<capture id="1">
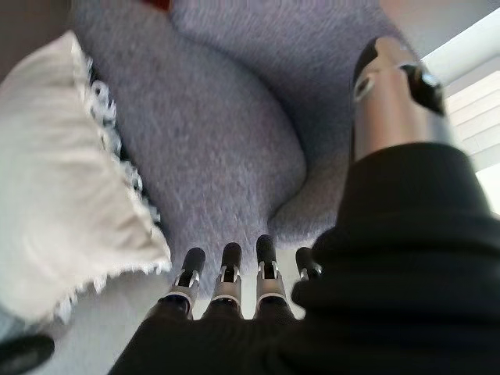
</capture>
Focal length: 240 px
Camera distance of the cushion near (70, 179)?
35.5 centimetres
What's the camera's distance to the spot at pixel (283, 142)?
72.2 centimetres
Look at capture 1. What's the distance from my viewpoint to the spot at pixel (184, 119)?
46.3 centimetres
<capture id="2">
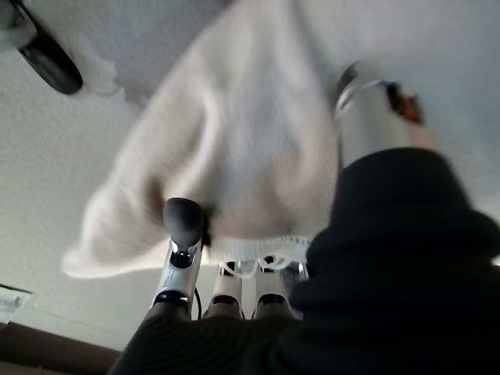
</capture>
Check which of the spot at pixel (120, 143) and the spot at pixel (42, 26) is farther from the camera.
the spot at pixel (120, 143)
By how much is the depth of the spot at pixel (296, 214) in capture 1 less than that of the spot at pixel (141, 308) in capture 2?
38.0 centimetres
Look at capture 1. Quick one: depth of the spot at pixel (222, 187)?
47.2 centimetres
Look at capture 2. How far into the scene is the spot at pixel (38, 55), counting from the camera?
45.6 centimetres
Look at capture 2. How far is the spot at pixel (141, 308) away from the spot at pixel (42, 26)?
86.5 centimetres
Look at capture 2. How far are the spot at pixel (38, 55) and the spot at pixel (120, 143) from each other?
22.2 centimetres
